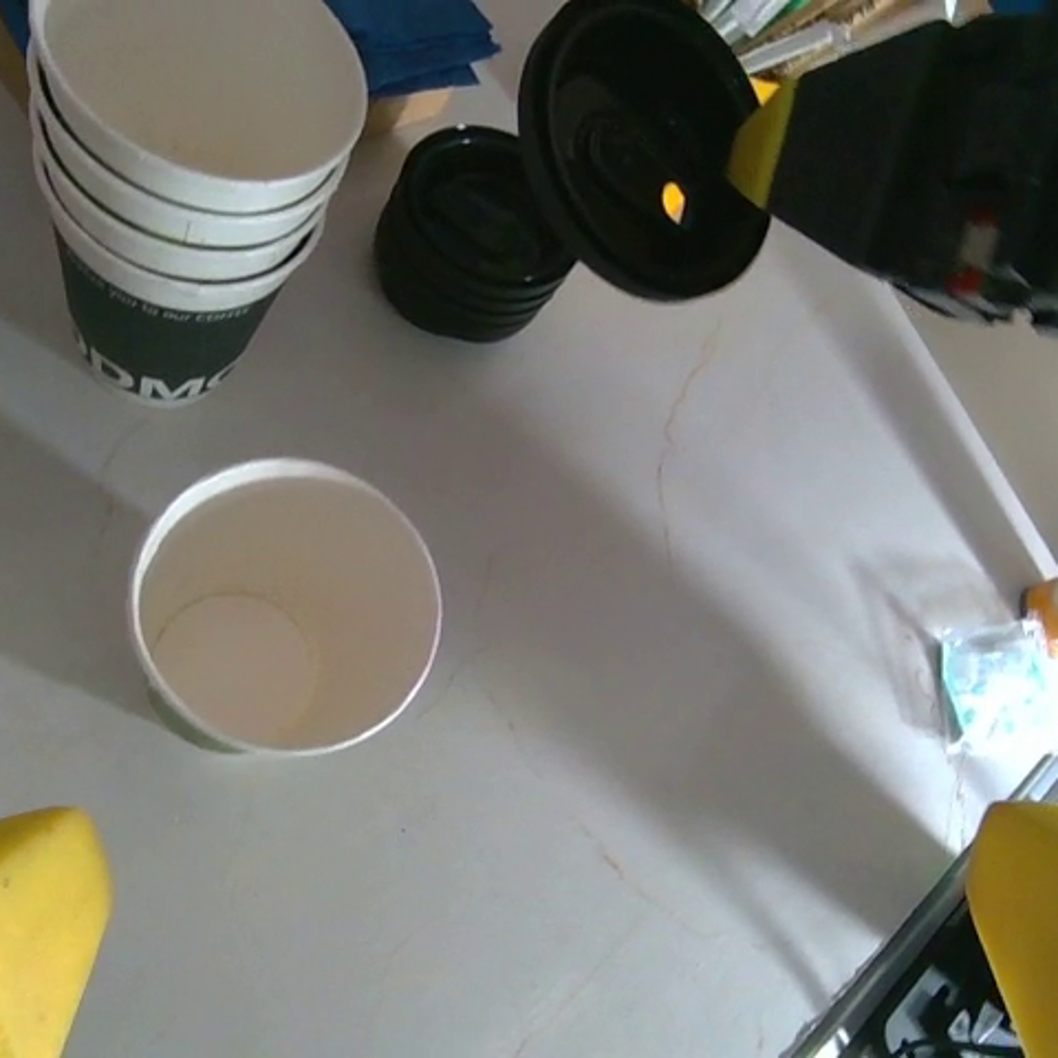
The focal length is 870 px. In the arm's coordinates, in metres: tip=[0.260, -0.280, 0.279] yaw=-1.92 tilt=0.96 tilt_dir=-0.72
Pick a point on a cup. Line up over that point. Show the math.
Cup: pixel (287, 594)
Going straight down, the gripper lands at: (195, 896)
Gap right in the picture ≈ 0.014 m
Gap up in the picture ≈ 0.105 m
Picture right, in the arm's axes = (cos(yaw), sin(yaw)) = (cos(-1.92), sin(-1.92)) = (-0.342, -0.940)
Picture up, in the arm's axes = (-sin(yaw), cos(yaw)) = (0.940, -0.342)
Move = gap right × picture right + gap up × picture up = 0.014 × (-0.342, -0.940) + 0.105 × (0.940, -0.342) = (0.094, -0.049) m
Goal = tip + move = (0.260, -0.280) + (0.094, -0.049) = (0.354, -0.329) m
Length of the move = √(0.094² + (-0.049)²) = 0.106 m
Already lined up (within 0.02 m)? 0.106 ≥ 0.02, so no
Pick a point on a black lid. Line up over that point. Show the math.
Black lid: pixel (635, 93)
Going straight down, the gripper lands at: (195, 896)
Gap right in the picture ≈ 0.074 m
Gap up in the picture ≈ 0.230 m
Picture right, in the arm's axes = (cos(yaw), sin(yaw)) = (cos(-1.92), sin(-1.92)) = (-0.342, -0.940)
Picture up, in the arm's axes = (-sin(yaw), cos(yaw)) = (0.940, -0.342)
Move = gap right × picture right + gap up × picture up = 0.074 × (-0.342, -0.940) + 0.230 × (0.940, -0.342) = (0.191, -0.148) m
Goal = tip + move = (0.260, -0.280) + (0.191, -0.148) = (0.451, -0.428) m
Length of the move = √(0.191² + (-0.148)²) = 0.242 m
Already lined up (within 0.02 m)? 0.242 ≥ 0.02, so no
